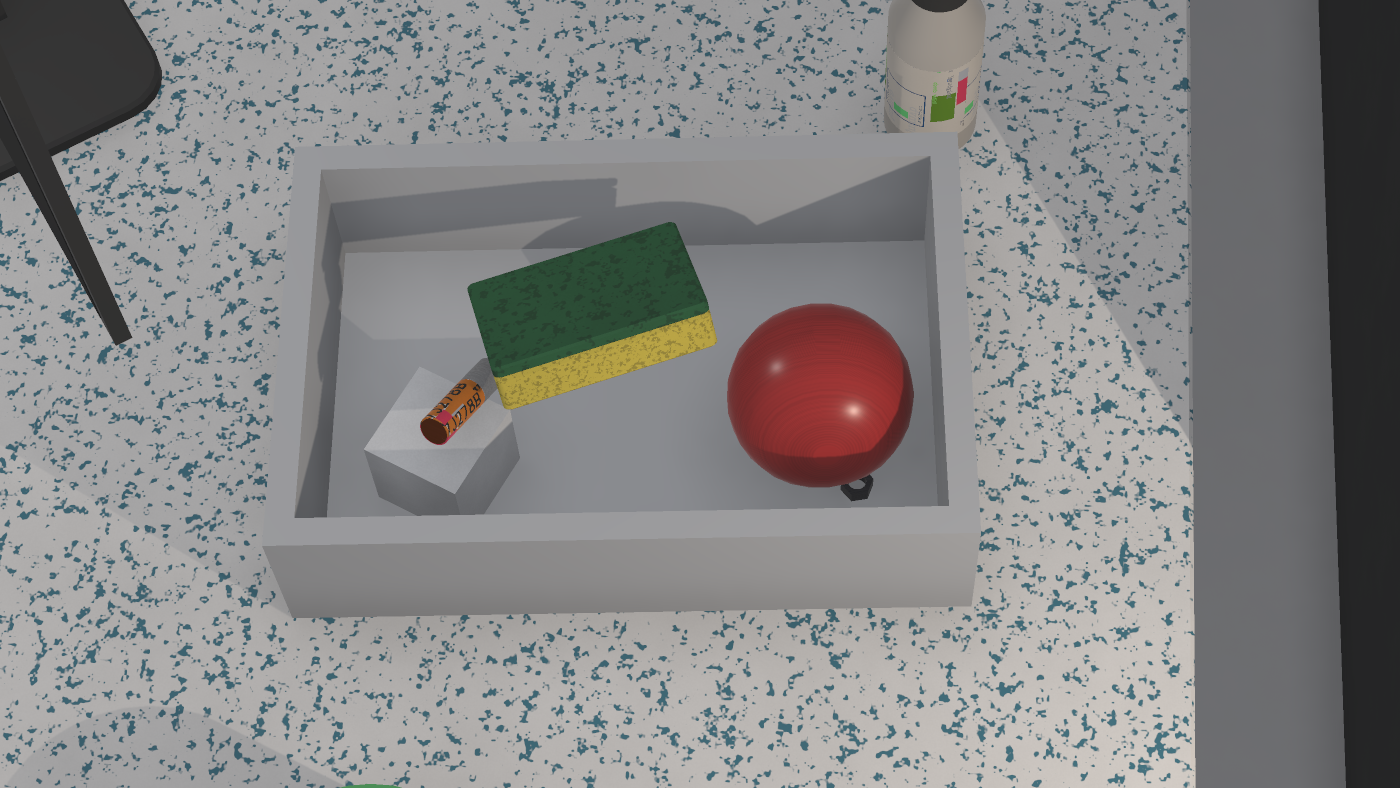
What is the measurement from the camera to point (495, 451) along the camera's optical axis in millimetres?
1176

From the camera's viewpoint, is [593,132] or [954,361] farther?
[593,132]

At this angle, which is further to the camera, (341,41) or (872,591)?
(341,41)

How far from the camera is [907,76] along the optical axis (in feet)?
4.044

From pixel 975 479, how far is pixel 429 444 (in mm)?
238

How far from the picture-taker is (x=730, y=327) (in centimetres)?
123.9

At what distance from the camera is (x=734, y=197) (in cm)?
122.5

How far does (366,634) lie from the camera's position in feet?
3.855

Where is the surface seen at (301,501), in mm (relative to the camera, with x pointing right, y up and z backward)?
(-170, -46, -1137)

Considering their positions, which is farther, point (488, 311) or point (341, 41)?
point (341, 41)

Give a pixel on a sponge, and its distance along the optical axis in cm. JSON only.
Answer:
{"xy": [591, 315], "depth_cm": 114.4}

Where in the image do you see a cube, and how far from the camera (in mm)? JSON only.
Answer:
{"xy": [447, 466], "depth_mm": 1157}

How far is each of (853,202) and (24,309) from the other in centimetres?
39.5

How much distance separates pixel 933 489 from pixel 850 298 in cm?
10.6

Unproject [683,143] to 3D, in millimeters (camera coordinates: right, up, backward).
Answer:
(-7, 113, -1203)

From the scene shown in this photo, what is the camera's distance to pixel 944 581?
1148 mm

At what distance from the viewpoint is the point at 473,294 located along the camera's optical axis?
1171 mm

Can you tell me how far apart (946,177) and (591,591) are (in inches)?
9.56

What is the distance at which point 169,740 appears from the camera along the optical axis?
45.45 inches
